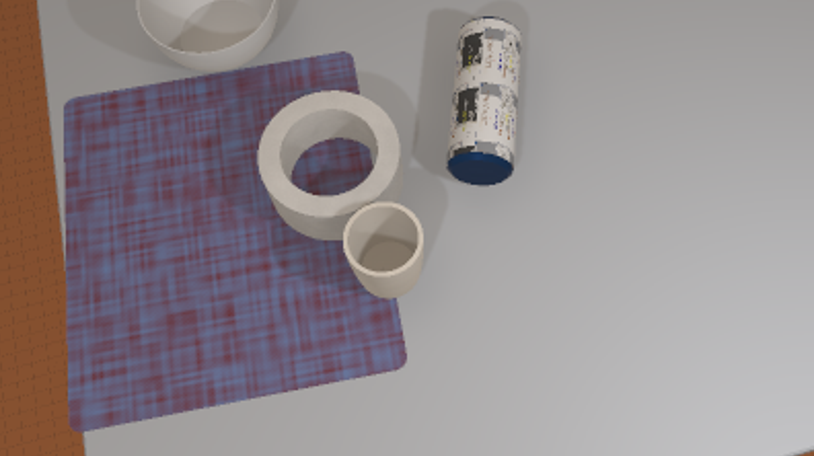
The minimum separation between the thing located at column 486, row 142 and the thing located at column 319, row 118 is 4 cm.
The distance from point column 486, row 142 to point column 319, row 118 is 14 cm.
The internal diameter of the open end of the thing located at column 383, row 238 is 5 cm.
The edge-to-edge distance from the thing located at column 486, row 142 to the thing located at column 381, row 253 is 6 cm.
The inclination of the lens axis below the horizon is 67 degrees.
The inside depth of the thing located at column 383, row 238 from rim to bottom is 6 cm.
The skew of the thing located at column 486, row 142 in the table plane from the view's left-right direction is 84 degrees.
